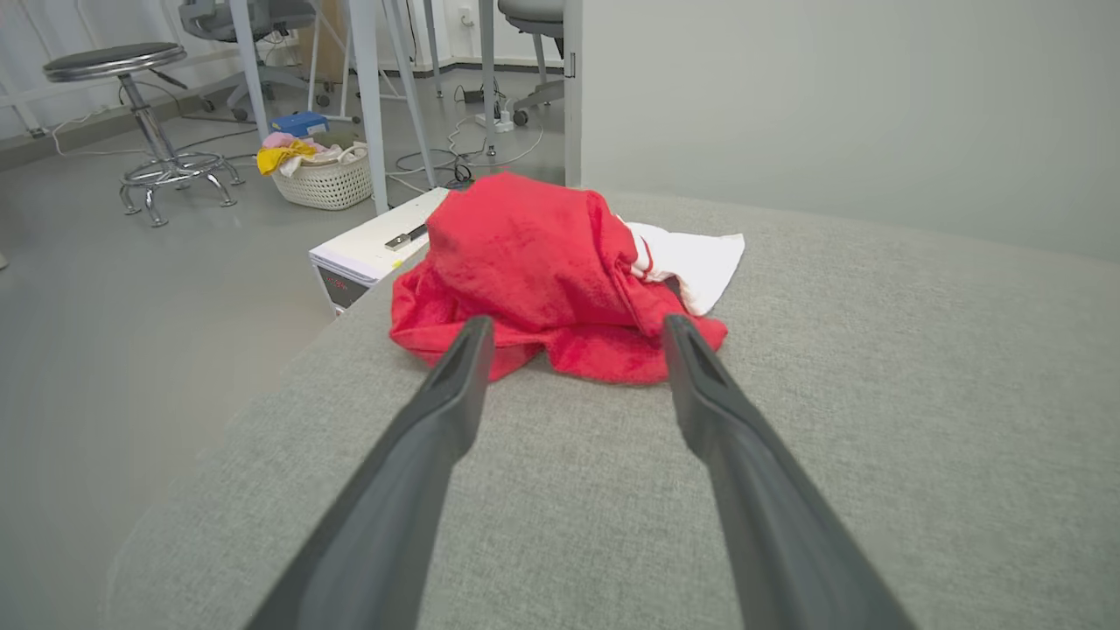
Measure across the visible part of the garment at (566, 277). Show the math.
Real span ≈ 10.9 cm
Edges: (549, 360), (585, 191)
Apparent span = √((585 - 549)² + (360 - 191)²) = 173 px
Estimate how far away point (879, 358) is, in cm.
24.8
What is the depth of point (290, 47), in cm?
231.8
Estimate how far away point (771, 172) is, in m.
0.632
